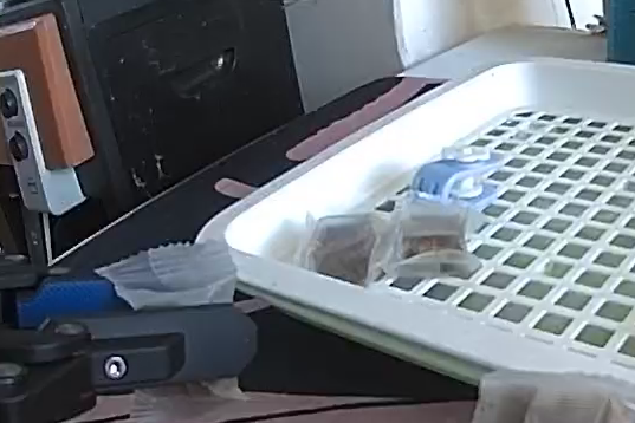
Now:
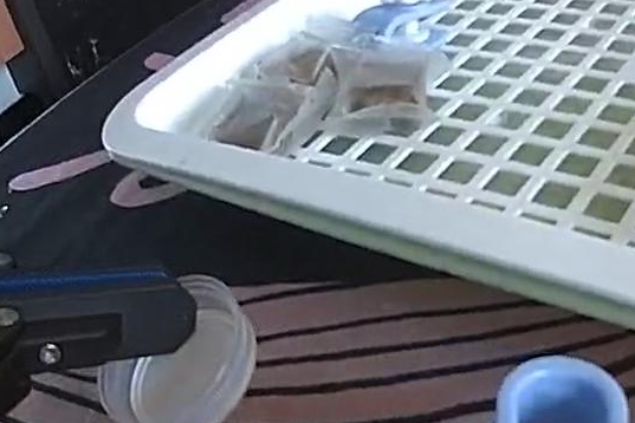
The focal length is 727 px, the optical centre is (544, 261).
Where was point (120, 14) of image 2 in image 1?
[183, 136]
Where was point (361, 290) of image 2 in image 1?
[425, 406]
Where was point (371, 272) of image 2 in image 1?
[434, 391]
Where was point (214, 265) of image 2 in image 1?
[292, 375]
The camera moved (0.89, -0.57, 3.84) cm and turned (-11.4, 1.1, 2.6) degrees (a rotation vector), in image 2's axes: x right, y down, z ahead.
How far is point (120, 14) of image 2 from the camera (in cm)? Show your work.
In image 1: (183, 136)
Lens distortion: too large to triangulate
Depth by eye ≈ 41.5 cm
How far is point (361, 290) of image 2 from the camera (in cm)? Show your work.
In image 1: (425, 406)
Lens distortion: small
With the camera's turn undone = (425, 406) rotated by (11.4, -1.1, -2.6) degrees = (416, 265)
Shift in x = 416 − 361 = 55 px
Pixels from centre = 416 − 544 = -128 px
Depth = (focal length × move right − pixels from centre × move ahead) ÷ shift = (727 × 0.89 − (-128) × 3.84) ÷ 55 = (647.03 − (-491.52)) ÷ 55 = 1138.55 ÷ 55 = 20.7 cm
